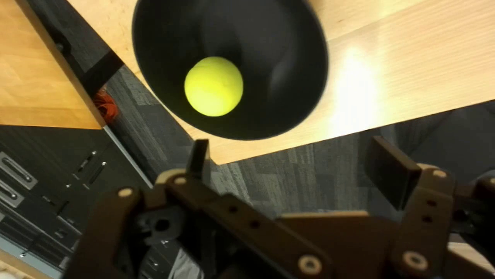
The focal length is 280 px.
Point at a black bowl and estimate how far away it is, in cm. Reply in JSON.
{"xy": [279, 104], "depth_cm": 29.0}
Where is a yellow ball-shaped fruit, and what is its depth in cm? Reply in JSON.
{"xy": [213, 86], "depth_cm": 26.8}
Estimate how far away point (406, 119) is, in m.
0.303
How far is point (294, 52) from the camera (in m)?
0.277
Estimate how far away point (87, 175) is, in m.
1.422
